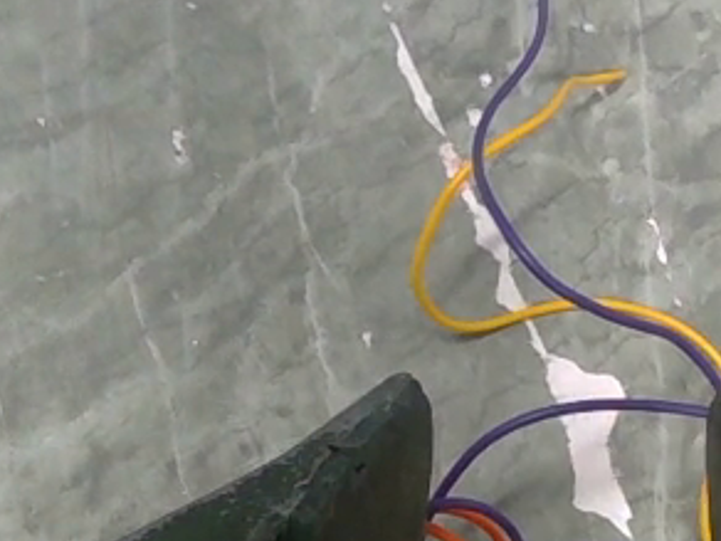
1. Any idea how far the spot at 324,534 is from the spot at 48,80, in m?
0.135
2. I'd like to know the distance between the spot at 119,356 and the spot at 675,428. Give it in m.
0.110
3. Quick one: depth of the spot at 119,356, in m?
0.201
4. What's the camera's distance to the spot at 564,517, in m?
0.210
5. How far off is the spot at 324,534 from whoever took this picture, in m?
0.098
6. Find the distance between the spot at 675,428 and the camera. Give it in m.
0.219
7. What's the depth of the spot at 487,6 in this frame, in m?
0.230
